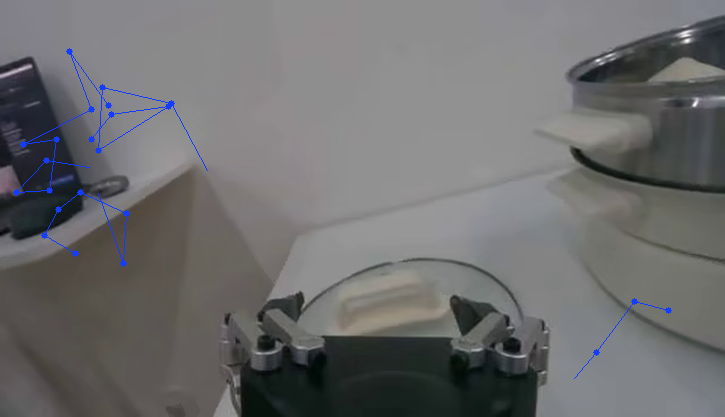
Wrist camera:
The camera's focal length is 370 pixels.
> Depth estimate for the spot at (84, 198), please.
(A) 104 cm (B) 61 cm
B
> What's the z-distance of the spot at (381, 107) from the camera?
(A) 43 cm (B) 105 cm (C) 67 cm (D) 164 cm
C
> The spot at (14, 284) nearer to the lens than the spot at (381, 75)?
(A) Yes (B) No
B
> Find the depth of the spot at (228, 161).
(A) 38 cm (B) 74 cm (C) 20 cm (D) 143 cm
B
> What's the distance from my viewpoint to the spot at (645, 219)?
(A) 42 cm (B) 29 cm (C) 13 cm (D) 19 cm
B
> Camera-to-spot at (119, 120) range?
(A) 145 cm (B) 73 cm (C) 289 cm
B
